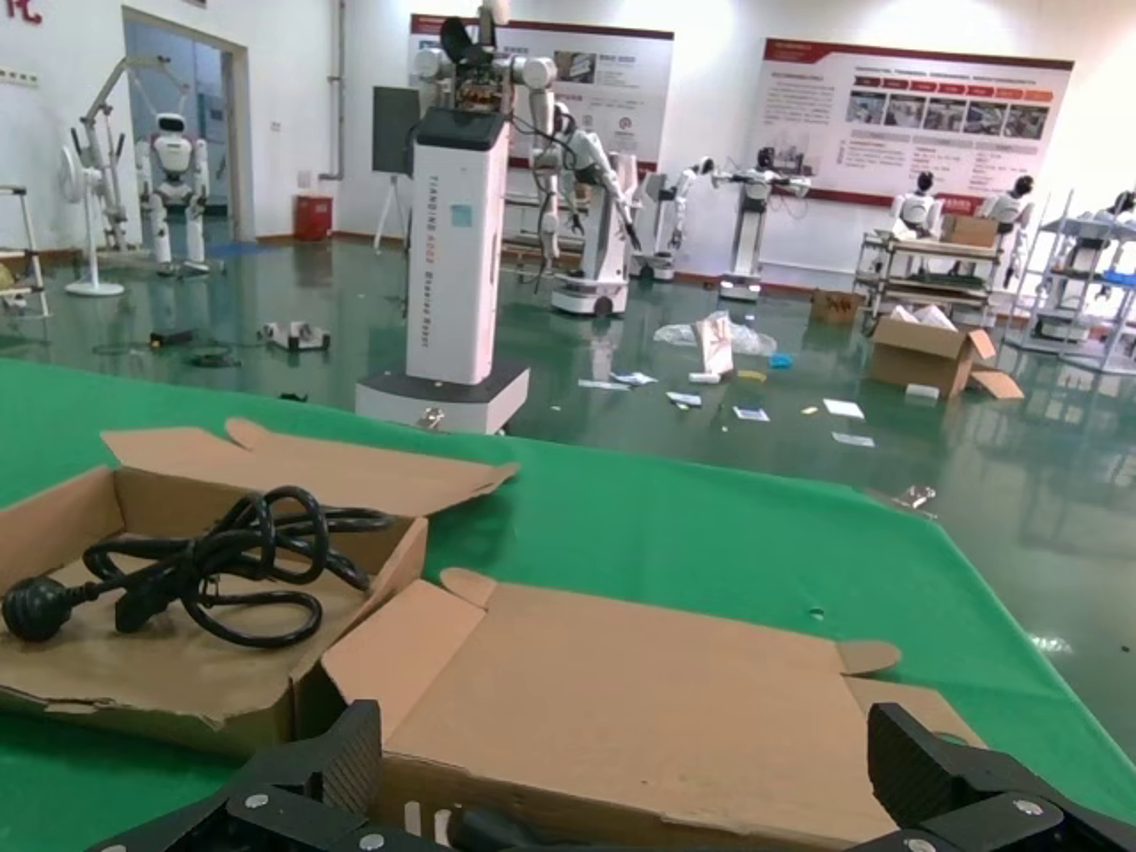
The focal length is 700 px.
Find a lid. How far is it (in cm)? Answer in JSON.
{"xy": [345, 474], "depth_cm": 63.1}
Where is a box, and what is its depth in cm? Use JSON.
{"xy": [174, 684], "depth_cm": 38.1}
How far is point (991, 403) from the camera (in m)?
4.29
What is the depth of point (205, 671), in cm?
39.3
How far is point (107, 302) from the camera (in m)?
4.45
